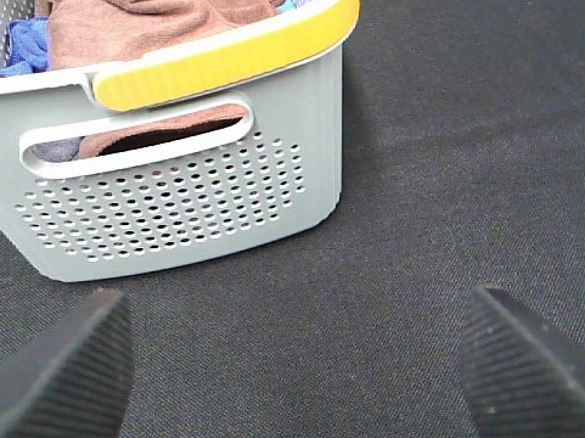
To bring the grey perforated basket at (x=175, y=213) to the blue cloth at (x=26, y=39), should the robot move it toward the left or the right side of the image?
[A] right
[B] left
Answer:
[B] left
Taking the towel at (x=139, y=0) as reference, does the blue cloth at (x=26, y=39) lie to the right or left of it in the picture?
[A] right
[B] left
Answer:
[B] left
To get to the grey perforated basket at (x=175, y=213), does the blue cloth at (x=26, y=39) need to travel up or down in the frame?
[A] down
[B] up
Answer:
[A] down
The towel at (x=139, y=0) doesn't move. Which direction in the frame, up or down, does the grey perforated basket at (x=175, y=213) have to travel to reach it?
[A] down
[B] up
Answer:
[B] up
